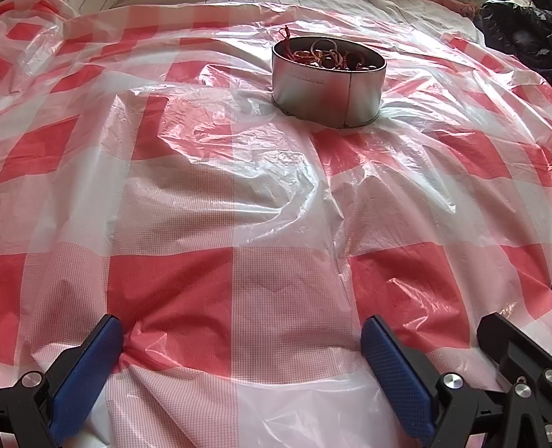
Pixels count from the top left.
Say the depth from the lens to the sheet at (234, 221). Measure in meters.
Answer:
0.130m
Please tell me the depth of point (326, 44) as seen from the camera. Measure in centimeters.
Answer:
24.6cm
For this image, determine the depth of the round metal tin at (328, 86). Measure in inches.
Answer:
7.8in
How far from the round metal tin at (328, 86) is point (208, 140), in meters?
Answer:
0.102m
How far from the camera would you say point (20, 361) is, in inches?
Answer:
3.0in
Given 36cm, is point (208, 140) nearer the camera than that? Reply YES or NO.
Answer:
YES
